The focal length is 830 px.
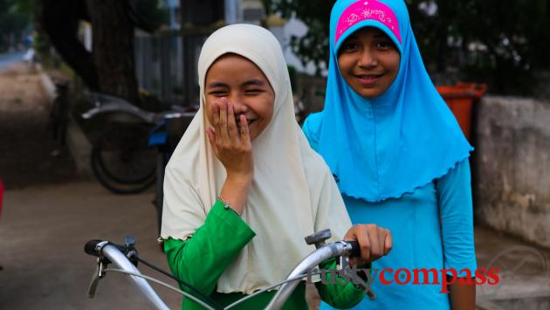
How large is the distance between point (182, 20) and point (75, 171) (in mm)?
7959

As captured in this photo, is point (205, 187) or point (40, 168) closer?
point (205, 187)

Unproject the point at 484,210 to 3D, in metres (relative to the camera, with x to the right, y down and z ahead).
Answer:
(1.82, 0.48, 7.20)

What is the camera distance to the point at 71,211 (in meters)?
8.46

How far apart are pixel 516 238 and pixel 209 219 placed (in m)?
5.40

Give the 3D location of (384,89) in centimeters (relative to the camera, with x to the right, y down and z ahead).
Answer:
(32, -19, 238)

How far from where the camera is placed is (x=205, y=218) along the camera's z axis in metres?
1.92

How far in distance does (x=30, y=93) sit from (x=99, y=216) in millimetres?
18883

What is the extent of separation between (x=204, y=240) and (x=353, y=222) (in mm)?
715

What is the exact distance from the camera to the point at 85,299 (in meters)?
5.34

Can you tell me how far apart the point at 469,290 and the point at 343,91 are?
691 mm

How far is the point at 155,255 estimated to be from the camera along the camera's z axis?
652cm

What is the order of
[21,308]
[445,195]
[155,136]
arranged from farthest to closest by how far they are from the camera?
[155,136] > [21,308] > [445,195]

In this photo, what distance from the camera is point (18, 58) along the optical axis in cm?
7512

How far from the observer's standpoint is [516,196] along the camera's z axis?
675 cm

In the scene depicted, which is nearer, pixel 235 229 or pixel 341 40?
pixel 235 229

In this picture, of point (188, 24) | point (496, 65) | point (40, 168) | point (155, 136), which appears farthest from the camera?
point (188, 24)

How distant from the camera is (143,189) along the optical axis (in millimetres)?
9422

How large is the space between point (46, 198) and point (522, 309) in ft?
20.3

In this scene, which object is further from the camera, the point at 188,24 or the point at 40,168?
the point at 188,24

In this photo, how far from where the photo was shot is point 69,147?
12477 mm

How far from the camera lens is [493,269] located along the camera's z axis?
5.83 metres

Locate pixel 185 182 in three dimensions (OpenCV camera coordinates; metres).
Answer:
(-0.21, 0.06, 1.94)
